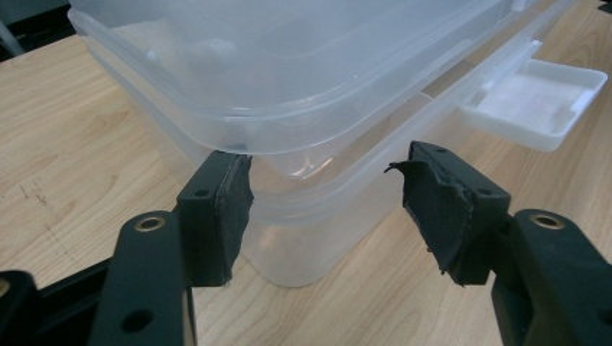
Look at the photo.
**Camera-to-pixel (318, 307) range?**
18.2 cm

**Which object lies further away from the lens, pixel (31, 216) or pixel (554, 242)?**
Pixel (31, 216)

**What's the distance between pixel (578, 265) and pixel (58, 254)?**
26.0 cm

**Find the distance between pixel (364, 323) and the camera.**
17.6 cm

